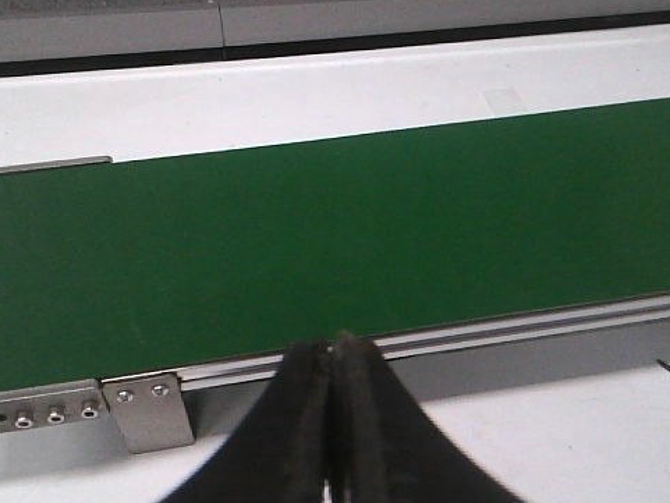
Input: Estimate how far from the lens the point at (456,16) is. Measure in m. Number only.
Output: 0.614
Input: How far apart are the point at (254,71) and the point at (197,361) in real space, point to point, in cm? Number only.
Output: 34.4
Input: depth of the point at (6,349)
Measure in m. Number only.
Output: 0.324
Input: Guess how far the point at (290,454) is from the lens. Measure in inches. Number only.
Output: 3.2
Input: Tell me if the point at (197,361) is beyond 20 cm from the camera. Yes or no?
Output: Yes.
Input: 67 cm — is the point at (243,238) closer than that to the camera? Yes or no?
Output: Yes.
